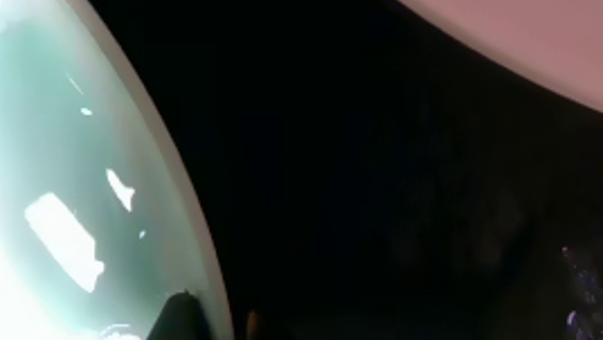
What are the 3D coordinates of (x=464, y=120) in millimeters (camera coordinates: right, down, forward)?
(20, -7, 96)

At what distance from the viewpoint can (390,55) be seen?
0.094 metres

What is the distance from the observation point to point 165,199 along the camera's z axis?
3.55 inches

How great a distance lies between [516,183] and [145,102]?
1.89 inches

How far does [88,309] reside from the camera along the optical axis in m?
0.100

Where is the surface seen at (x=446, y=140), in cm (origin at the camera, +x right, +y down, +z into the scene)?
(1.8, -0.4, 9.7)

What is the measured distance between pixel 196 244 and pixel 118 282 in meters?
0.015

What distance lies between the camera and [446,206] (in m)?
0.099

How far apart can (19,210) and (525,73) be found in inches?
2.59

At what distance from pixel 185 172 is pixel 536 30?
0.143 feet

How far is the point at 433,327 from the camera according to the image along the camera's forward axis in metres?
0.104

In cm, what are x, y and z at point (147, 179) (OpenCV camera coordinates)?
(-1.9, 0.1, 9.0)

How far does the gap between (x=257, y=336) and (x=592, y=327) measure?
4.7 cm

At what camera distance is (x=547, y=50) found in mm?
82

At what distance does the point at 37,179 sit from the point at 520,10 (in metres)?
0.063

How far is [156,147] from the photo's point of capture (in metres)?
0.088

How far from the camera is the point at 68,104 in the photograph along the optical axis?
0.290 feet

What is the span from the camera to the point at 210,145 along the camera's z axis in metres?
0.098
